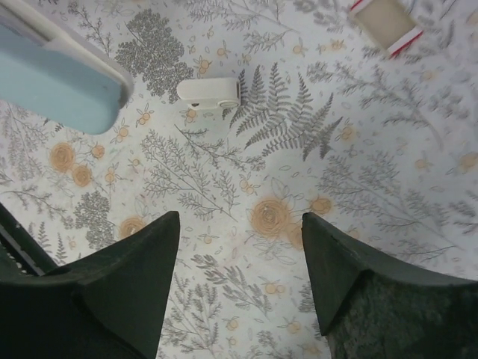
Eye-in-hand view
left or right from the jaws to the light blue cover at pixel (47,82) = left
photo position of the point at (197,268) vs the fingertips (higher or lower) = lower
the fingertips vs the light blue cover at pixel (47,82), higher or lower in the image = lower
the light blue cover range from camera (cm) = 13
